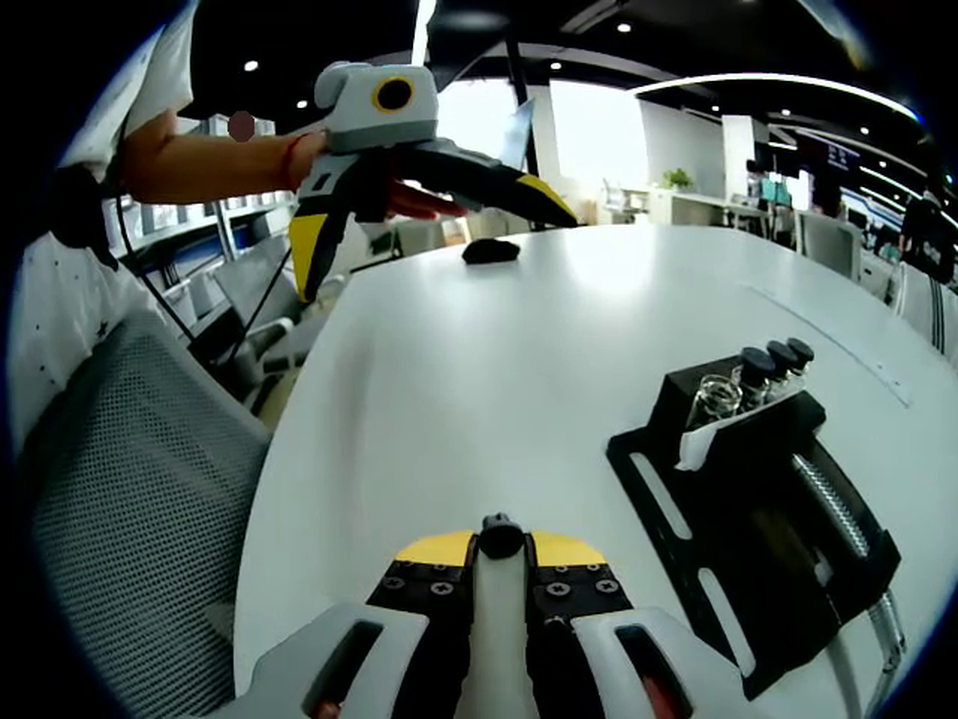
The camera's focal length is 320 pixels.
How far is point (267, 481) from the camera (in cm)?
16.3
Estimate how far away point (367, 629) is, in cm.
4.8
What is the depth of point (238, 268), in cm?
112.4
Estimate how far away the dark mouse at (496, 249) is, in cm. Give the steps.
Real size ≈ 9.0 cm
Edge pixels: (462, 252), (518, 248)
Size in the image = √((518 − 462)² + (252 − 248)²) = 56 px
Depth = focal length × real size / size in the image = 320 × 9.0 / 56 = 51.4 cm
